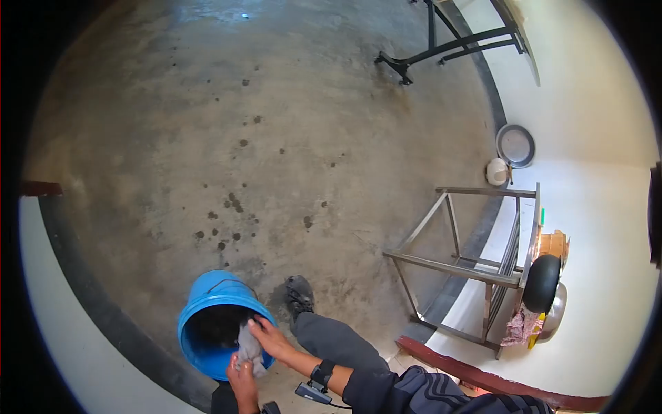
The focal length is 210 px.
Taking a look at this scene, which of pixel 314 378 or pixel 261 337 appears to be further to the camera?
pixel 261 337

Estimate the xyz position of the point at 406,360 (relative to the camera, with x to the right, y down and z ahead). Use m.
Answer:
(0.481, 1.098, 1.273)

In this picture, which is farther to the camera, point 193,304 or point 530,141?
point 530,141

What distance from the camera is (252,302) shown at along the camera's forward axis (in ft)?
1.371

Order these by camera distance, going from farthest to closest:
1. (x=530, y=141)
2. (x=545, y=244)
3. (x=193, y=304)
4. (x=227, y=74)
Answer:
(x=530, y=141), (x=545, y=244), (x=227, y=74), (x=193, y=304)

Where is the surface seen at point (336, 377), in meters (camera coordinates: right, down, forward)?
(-0.011, 0.292, 0.299)

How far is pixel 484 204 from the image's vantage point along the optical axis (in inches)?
69.58

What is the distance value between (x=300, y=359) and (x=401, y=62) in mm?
1233

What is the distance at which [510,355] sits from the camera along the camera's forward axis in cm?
65.9

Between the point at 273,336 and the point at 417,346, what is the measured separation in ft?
3.387

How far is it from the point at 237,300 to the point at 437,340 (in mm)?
1136

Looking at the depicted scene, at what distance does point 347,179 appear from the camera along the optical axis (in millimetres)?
857

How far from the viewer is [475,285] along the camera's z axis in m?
1.193

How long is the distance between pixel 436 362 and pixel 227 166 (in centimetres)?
135.1

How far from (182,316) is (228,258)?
0.286 metres

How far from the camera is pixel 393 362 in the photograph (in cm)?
119.4

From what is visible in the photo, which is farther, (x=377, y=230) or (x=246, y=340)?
(x=377, y=230)

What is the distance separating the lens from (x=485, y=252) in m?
1.336

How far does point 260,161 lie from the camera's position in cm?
64.3

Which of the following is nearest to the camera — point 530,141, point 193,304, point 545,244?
point 193,304

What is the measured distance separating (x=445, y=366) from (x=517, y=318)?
0.589 metres

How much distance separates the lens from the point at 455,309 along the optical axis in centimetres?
113.8

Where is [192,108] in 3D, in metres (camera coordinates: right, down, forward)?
(-0.486, -0.343, 0.487)
